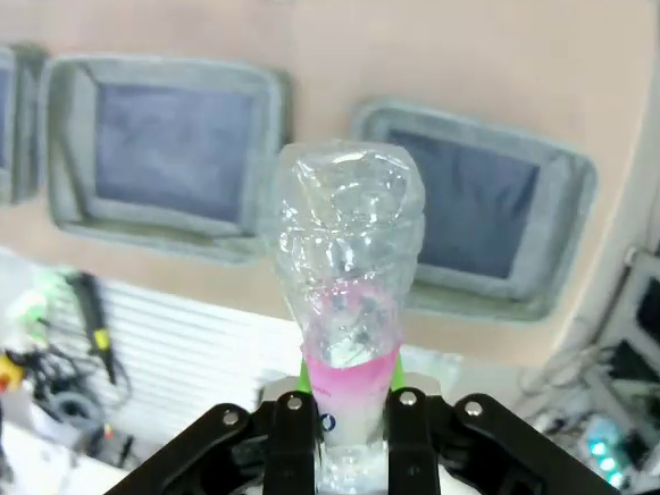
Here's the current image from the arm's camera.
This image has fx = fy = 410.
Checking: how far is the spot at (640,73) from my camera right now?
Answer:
42.6 cm
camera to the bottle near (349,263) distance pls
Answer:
10.6 cm
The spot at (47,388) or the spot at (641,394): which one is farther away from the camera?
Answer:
the spot at (641,394)
